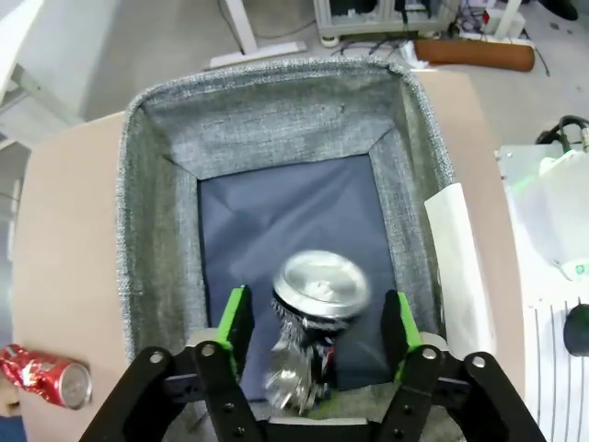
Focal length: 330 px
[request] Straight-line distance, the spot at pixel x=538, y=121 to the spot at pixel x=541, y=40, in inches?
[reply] 21.8
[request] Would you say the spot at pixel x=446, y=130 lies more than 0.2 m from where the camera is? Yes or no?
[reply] yes
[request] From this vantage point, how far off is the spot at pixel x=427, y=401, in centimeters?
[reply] 7.8
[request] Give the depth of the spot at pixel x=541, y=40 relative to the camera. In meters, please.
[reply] 1.040
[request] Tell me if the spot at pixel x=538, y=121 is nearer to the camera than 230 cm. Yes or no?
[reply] yes
